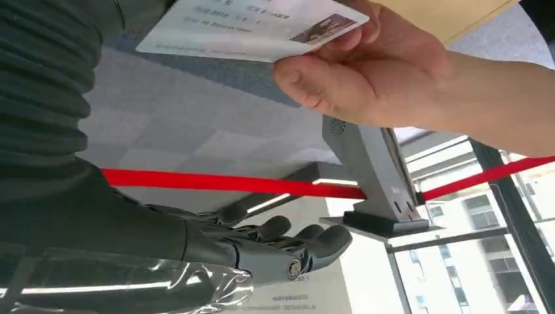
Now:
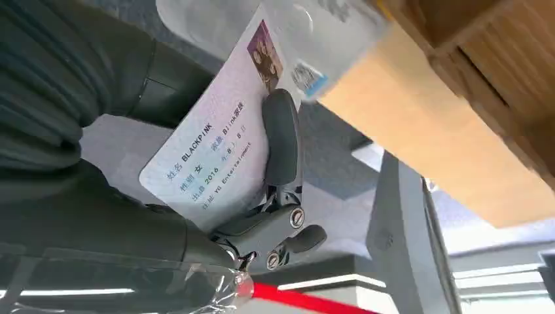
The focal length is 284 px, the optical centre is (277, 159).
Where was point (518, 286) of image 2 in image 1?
[454, 158]
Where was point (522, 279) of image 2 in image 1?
[456, 151]
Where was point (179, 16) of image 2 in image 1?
out of view
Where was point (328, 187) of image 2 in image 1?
[280, 97]
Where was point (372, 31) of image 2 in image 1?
out of view
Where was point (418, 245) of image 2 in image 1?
[367, 125]
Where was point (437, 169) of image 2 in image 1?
out of view
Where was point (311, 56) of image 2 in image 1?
out of view
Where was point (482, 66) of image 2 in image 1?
out of view
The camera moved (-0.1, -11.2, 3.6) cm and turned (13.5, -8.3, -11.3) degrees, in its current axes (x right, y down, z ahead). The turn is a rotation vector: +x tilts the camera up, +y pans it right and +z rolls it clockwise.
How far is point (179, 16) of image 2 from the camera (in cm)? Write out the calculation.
Same point in image 1: out of view, so can't triangulate
Depth by eye ≈ 17.0 cm
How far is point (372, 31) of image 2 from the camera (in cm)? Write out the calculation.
Same point in image 1: out of view, so can't triangulate
Depth by eye ≈ 16.8 cm
